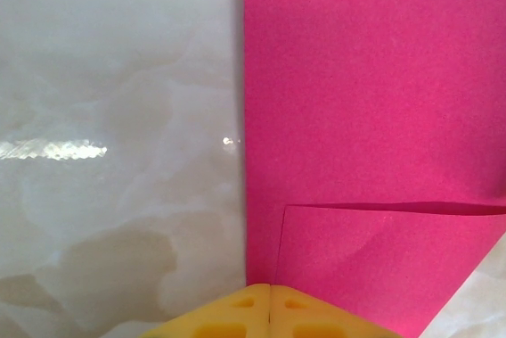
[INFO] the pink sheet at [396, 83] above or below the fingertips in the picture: Above.
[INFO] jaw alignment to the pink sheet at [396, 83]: Right: 1 inch, then up: 2 inches.
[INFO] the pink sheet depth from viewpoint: 4 inches.
